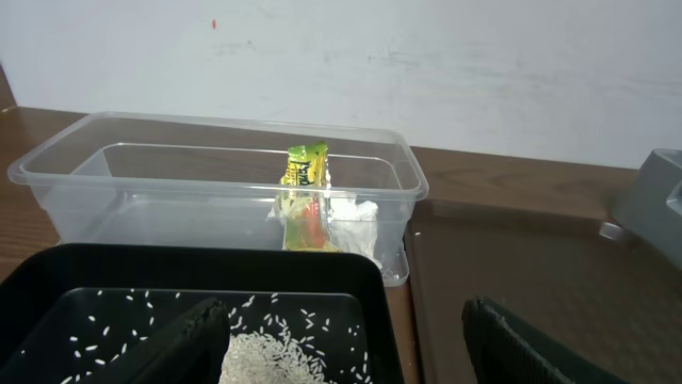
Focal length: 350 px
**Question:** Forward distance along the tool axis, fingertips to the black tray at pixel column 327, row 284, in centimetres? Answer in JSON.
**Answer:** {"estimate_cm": 16.5}

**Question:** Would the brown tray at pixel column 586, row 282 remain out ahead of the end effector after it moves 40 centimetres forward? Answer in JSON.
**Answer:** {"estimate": false}

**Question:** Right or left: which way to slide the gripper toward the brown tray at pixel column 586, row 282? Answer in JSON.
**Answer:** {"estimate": "right"}

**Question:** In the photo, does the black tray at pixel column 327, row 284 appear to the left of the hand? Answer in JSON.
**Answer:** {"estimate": true}

